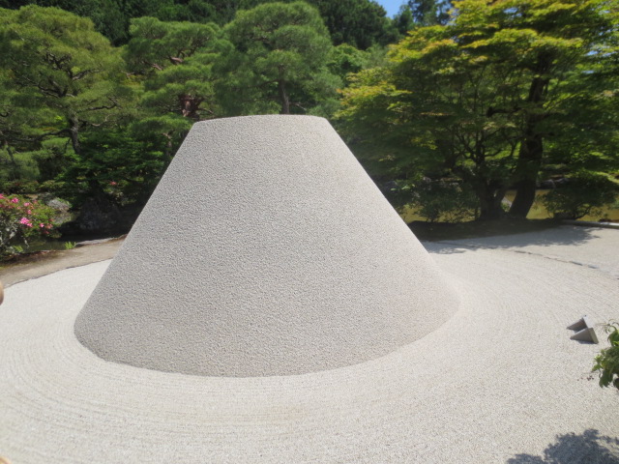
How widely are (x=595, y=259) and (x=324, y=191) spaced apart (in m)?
5.45

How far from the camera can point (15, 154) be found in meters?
15.0

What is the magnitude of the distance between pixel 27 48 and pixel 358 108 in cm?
1201

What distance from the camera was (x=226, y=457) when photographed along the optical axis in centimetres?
238

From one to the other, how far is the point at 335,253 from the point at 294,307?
719 millimetres

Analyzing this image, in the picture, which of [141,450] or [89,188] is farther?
[89,188]

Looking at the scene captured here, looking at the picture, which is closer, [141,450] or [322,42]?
[141,450]

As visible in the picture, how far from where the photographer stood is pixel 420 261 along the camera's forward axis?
4531 mm

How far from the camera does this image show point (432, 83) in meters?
8.86

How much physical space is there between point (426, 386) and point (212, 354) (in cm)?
181

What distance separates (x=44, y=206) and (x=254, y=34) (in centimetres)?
985

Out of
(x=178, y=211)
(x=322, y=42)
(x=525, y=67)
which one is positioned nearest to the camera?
(x=178, y=211)

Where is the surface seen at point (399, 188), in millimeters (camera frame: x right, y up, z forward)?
(2647, 1260, 11031)

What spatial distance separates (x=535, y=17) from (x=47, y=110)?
15441mm

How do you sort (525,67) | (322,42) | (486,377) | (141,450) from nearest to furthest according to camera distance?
(141,450) < (486,377) < (525,67) < (322,42)

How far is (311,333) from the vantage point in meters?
3.38

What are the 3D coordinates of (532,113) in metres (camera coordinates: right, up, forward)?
(5.08, 2.70, 8.59)

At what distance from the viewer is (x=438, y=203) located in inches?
410

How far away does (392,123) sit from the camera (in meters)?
9.48

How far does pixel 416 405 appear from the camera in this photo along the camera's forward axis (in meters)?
2.78

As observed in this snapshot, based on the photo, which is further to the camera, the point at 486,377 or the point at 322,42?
the point at 322,42

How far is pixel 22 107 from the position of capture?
13.5 metres

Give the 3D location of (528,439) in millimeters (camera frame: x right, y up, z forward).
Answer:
(1398, -1324, 2406)
